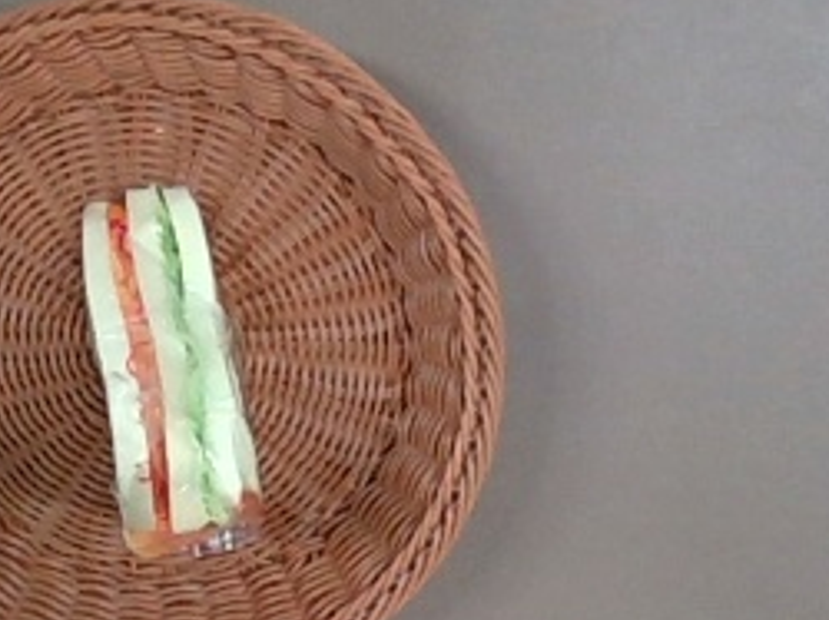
Is the sandwich less wide than 7 cm?

yes

Should the sandwich go left or right if it is to be horizontally centred in this photo?

right

